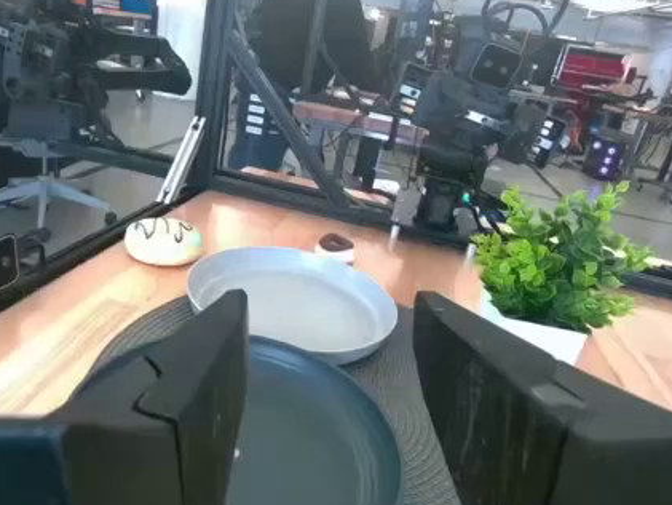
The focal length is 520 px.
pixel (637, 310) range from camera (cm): 67.8
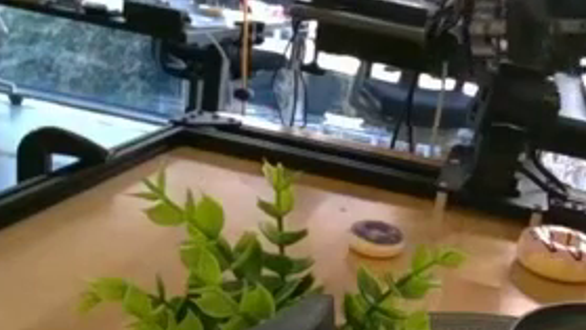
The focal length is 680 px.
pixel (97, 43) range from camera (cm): 383.8
